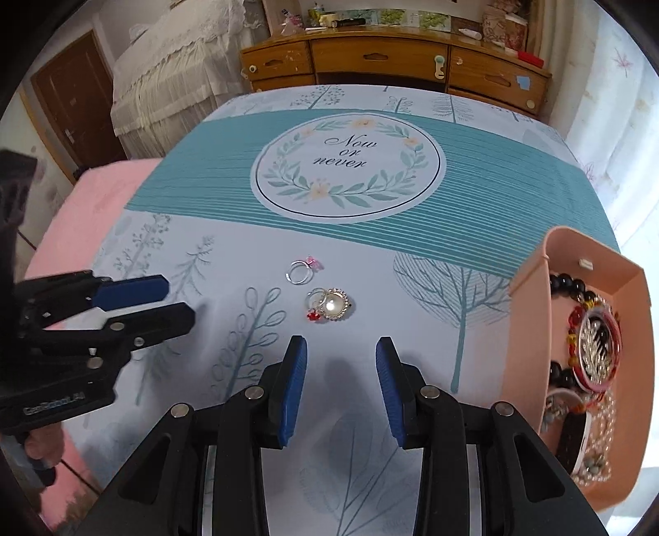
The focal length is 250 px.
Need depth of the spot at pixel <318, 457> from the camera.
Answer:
Approximately 0.116 m.
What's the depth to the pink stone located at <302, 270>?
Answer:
Approximately 0.174 m.
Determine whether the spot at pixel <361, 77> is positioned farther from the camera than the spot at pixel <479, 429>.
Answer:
Yes.
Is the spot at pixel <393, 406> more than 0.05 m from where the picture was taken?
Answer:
Yes.
